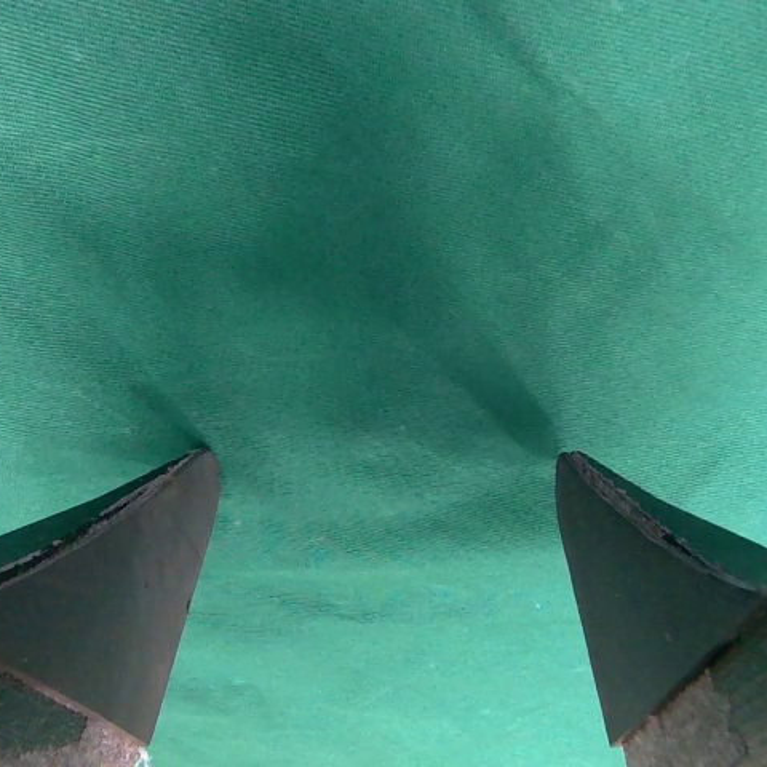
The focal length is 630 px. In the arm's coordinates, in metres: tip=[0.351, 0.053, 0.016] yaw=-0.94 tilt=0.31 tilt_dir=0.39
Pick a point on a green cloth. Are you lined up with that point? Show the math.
Green cloth: pixel (398, 251)
Going straight down, the gripper lands at: (385, 456)
Gap right in the picture ≈ 0.003 m
Gap up in the picture ≈ 0.052 m
Picture right, in the arm's axes = (cos(yaw), sin(yaw)) = (cos(-0.94), sin(-0.94)) = (0.590, -0.808)
Picture up, in the arm's axes = (-sin(yaw), cos(yaw)) = (0.808, 0.590)
Move = gap right · picture right + gap up · picture up = 0.003 · (0.590, -0.808) + 0.052 · (0.808, 0.590) = (0.044, 0.028) m
Target = tip + move = (0.351, 0.053) + (0.044, 0.028) = (0.395, 0.081) m
Length of the move = √(0.044² + 0.028²) = 0.052 m
Lined up (within 0.02 m)? 0.052 ≥ 0.02, so no
